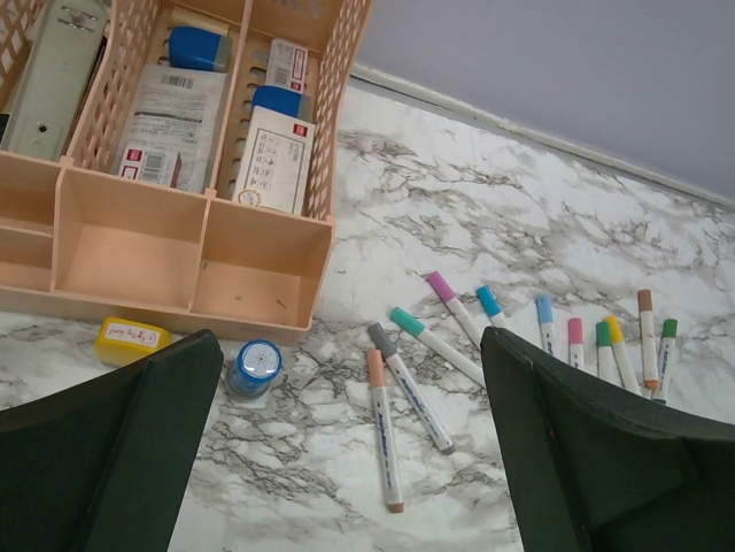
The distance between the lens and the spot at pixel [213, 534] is 0.288 metres.
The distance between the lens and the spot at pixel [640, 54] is 0.508 metres.
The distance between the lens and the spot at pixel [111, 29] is 0.295 metres.
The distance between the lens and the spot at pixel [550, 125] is 0.609 metres.
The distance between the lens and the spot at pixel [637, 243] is 0.588 metres.
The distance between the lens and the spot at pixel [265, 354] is 0.283 metres.
